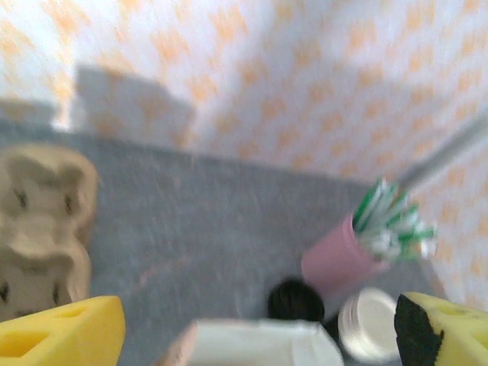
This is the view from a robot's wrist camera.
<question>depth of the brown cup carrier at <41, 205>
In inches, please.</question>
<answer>15.9 in.</answer>
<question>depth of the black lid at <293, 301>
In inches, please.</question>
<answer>22.7 in.</answer>
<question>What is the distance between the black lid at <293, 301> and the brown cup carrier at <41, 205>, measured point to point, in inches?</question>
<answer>15.8 in.</answer>
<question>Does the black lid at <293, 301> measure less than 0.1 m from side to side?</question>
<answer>Yes.</answer>
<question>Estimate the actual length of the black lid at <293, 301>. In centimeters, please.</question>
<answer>9.3 cm.</answer>
